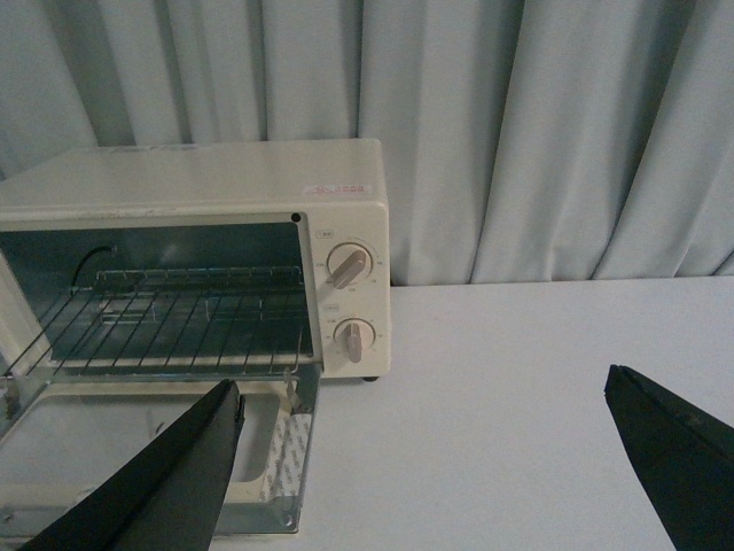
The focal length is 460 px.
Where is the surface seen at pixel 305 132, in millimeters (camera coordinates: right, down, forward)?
(-69, -166, 509)

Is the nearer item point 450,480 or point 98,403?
point 450,480

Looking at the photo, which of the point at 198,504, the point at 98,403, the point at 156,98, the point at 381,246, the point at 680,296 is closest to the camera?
the point at 198,504

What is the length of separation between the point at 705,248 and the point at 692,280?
4.9cm

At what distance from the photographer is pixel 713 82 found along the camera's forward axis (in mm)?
470

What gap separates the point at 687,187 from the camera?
53.6cm

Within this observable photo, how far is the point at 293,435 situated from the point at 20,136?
0.446 meters

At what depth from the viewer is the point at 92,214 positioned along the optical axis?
1.117 feet

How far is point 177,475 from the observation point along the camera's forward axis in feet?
0.242

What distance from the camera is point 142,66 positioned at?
0.467 m

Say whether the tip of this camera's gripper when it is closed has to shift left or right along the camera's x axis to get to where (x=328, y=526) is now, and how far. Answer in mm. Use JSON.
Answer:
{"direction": "left", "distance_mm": 37}

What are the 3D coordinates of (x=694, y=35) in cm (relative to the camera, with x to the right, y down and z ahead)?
(32.7, -24.6, 45.3)

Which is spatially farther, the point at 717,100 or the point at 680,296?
the point at 680,296

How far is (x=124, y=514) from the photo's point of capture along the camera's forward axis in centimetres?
6.3

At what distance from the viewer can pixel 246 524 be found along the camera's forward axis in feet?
1.041

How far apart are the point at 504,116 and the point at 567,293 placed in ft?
0.828

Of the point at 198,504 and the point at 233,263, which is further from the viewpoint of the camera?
the point at 233,263

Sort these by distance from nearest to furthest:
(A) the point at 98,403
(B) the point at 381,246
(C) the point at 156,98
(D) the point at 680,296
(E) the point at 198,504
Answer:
1. (E) the point at 198,504
2. (B) the point at 381,246
3. (A) the point at 98,403
4. (C) the point at 156,98
5. (D) the point at 680,296

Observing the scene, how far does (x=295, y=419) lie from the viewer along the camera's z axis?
41.1 cm

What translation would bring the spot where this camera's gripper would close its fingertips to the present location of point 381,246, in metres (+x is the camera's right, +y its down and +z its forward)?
(0.003, -0.050, 0.256)

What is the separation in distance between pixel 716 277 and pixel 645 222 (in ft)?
0.562

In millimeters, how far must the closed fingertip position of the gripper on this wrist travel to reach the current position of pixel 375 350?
317

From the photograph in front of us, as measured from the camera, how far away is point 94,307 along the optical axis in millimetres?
485

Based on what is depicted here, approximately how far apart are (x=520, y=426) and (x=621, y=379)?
353mm

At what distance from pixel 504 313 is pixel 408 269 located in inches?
5.27

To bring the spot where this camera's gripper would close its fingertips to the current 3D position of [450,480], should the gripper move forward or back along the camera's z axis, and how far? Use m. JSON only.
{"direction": "forward", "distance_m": 0.273}

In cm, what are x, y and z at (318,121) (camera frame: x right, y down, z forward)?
(-5.5, -17.7, 50.4)
